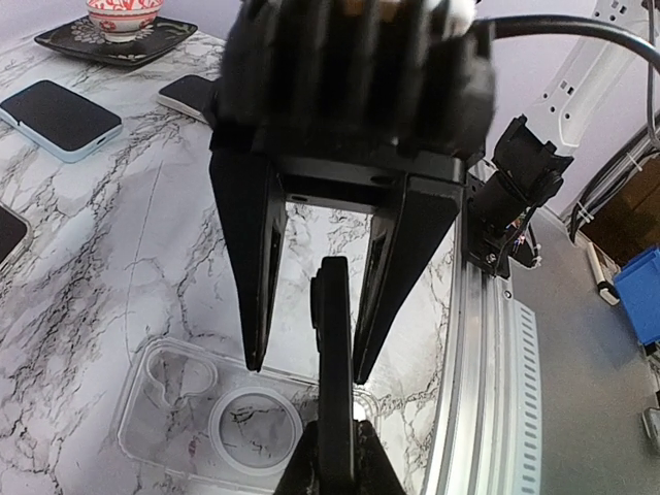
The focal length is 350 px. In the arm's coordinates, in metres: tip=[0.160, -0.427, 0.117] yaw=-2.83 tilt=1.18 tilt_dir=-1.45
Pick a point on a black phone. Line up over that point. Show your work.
Black phone: pixel (332, 352)
Going straight down, the gripper lands at: (261, 466)
Offset right in the picture ≈ -0.013 m, after correcting for the viewing angle (in raw pixels, the point is right of the landing spot)
Offset up in the picture ≈ 0.015 m
Picture right, in the arm's axes = (cos(yaw), sin(yaw)) = (cos(-2.83), sin(-2.83)) = (-0.952, -0.307)
Picture up, in the arm's axes = (-sin(yaw), cos(yaw)) = (0.307, -0.952)
Move = offset right * picture right + offset up * picture up = -0.013 * (-0.952, -0.307) + 0.015 * (0.307, -0.952) = (0.017, -0.010) m
New position = tip + move = (0.160, -0.427) + (0.017, -0.010) = (0.177, -0.437) m
Length of the move = sqrt(0.017^2 + (-0.010)^2) = 0.01972 m
Lined up before the move (within 0.02 m)? 0.01972 < 0.02, so yes
